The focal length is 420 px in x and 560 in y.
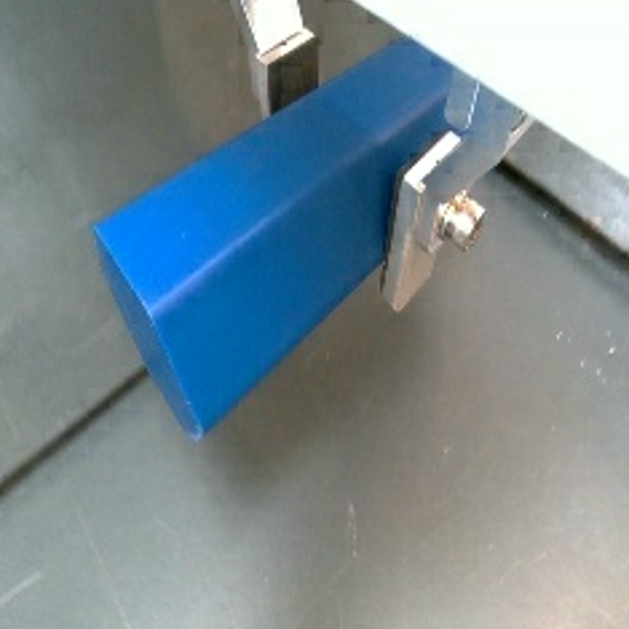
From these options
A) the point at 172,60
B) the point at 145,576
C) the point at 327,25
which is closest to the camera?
the point at 145,576

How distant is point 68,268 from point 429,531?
0.156m

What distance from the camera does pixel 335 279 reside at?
135mm

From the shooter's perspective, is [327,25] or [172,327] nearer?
[172,327]

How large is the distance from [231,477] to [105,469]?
49 millimetres

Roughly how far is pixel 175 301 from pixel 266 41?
84mm

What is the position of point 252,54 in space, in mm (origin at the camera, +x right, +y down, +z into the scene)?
(-22, -69, 147)

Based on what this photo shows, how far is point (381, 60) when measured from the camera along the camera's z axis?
0.509ft

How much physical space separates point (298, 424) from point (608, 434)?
13.2 cm

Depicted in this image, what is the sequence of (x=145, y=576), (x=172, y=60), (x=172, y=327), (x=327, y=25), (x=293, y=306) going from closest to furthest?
(x=172, y=327) < (x=293, y=306) < (x=145, y=576) < (x=172, y=60) < (x=327, y=25)

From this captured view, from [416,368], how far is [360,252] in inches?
2.65

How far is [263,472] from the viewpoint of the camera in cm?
16.5

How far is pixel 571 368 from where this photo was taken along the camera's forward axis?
19.1 centimetres

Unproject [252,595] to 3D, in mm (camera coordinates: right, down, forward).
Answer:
(-21, 73, 146)

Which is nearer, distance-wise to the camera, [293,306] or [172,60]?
[293,306]

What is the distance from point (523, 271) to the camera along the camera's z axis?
0.217 m

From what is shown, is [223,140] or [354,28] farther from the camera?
[354,28]

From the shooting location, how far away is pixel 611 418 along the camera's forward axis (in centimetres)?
18.0

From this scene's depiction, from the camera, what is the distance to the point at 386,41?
0.231 metres

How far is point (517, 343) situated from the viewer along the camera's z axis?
19.6cm

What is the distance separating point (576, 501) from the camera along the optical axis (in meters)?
0.163

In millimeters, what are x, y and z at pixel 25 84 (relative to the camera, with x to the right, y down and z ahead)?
(-104, -62, 149)

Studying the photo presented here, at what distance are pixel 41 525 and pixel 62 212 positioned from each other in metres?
0.087
